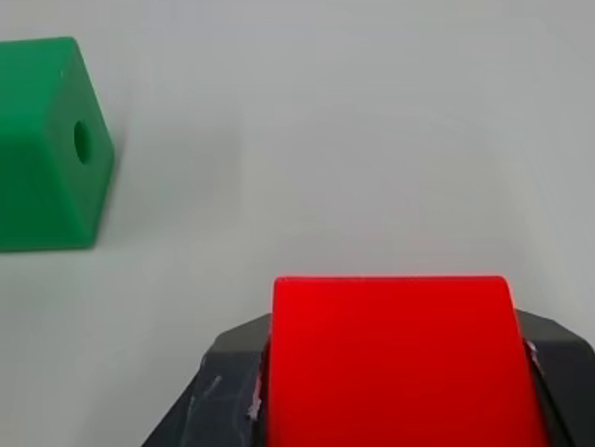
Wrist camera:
The difference in camera distance, the surface at 379,246 minus the red block located at 402,415, is 61mm.
Of the surface at 221,288 and the surface at 453,144, the one with the larger depth is the surface at 453,144.
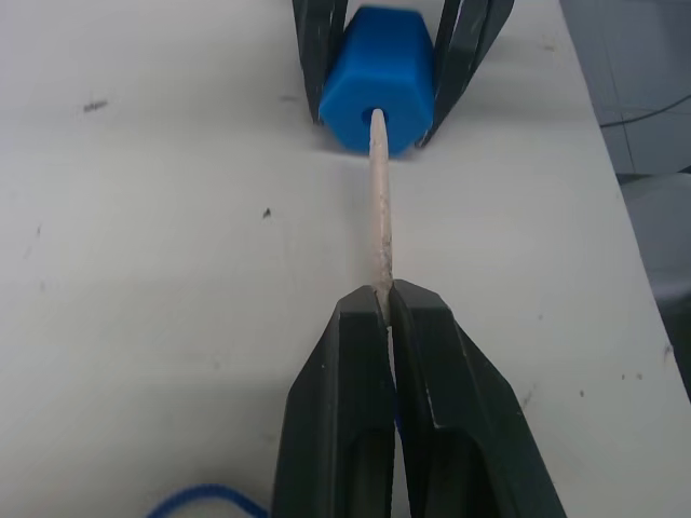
The difference in camera distance, the surface at 285,251 minus the surface at 353,356, is 53mm.
Of the surface at 258,235 and the surface at 513,400, the one with the larger depth is the surface at 258,235.
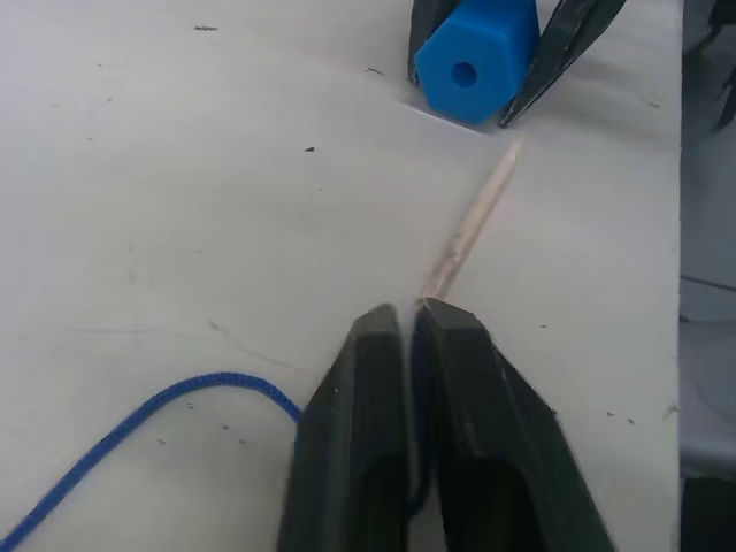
The difference in camera distance, the blue block located at 472,59 minus the surface at 673,412, is 30mm.
Of the surface at 473,160 and the surface at 527,309, the one with the larger depth is the surface at 473,160.
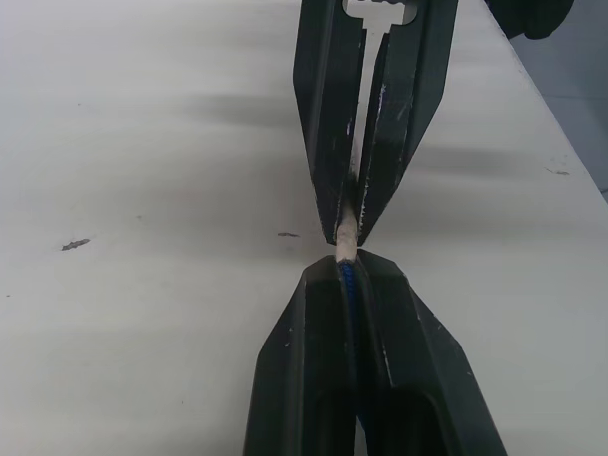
Of the surface at 170,380 and the surface at 309,296, the one with the larger depth is the surface at 170,380.
